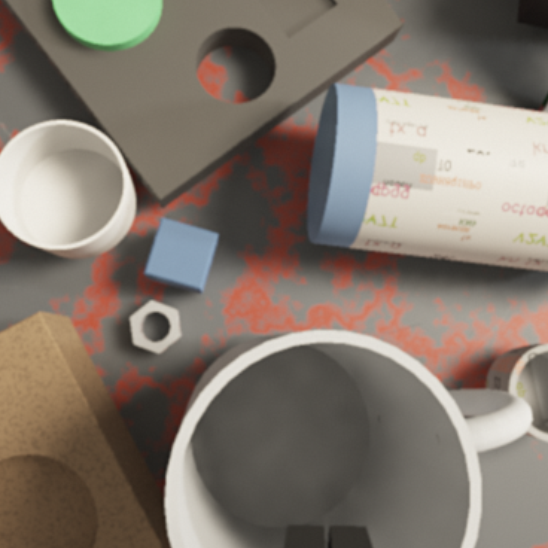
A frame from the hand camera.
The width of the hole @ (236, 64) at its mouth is 35 mm.
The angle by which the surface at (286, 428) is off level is 0 deg.
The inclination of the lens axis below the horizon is 82 deg.
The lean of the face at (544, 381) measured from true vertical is 90 deg.
